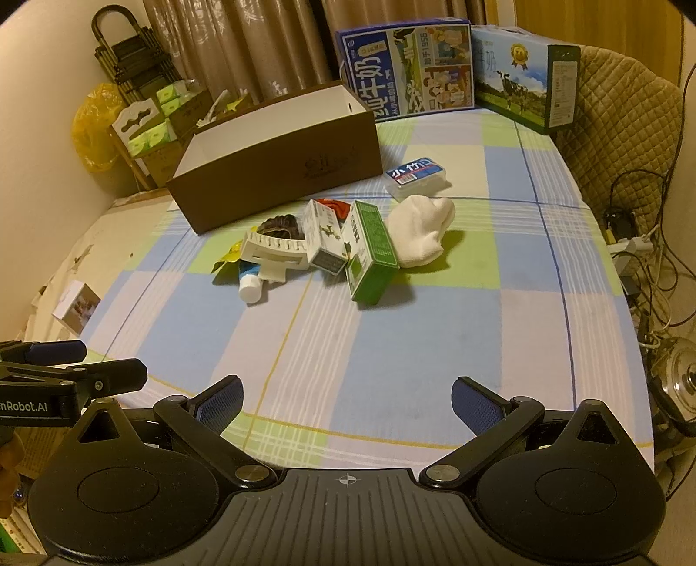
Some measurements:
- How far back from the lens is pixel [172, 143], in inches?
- approximately 45.7 inches
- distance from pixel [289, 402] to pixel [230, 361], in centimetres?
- approximately 9.3 centimetres
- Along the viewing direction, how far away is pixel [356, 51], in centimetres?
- approximately 51.8 centimetres
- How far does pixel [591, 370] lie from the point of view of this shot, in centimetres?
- approximately 24.9 centimetres
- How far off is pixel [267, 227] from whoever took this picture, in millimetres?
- approximately 410 millimetres
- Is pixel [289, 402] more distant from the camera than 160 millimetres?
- yes
